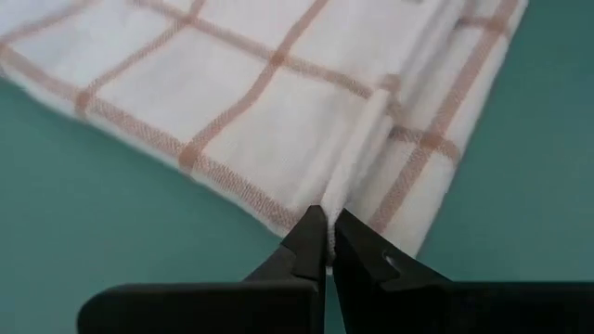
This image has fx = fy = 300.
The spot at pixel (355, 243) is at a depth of 7.6 cm.
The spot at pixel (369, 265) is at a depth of 6.5 cm.
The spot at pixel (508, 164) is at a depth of 14.0 cm.
